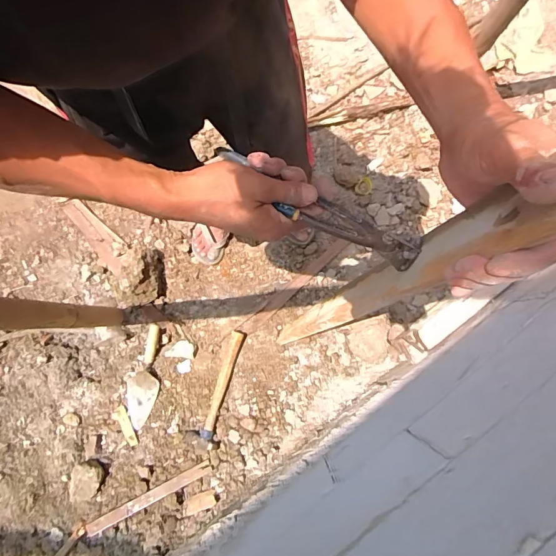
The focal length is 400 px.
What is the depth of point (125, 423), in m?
1.175
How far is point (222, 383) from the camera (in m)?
1.112
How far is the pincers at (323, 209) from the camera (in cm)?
37.6
